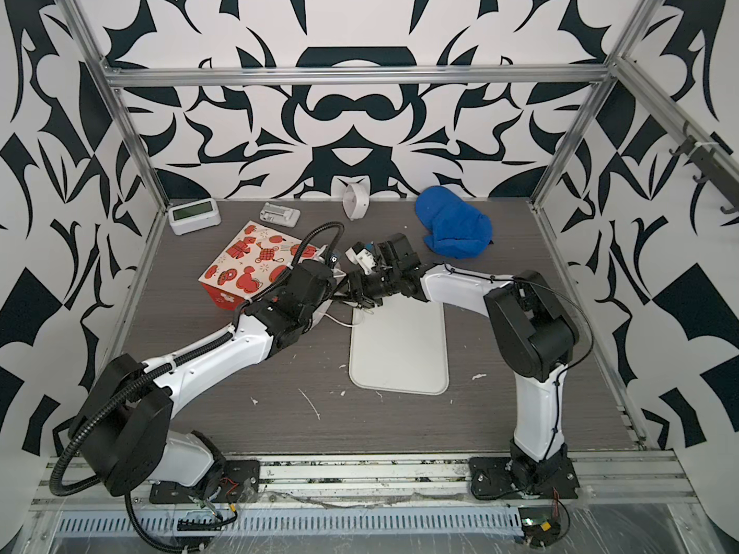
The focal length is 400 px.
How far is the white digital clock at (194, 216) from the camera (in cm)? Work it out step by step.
Real size ≈ 14.9 cm
Edge pixels: (167, 222), (220, 210)
Size in pixels = sqrt((220 - 167)^2 + (222 - 210)^2) = 54 px
Depth = focal length * real size / size in pixels = 400 * 14.9 / 54 = 110.4 cm
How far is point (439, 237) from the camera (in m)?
1.08
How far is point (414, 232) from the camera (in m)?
1.15
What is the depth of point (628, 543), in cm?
69.0
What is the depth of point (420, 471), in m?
0.76
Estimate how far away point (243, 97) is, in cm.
102.0
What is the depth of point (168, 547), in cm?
69.1
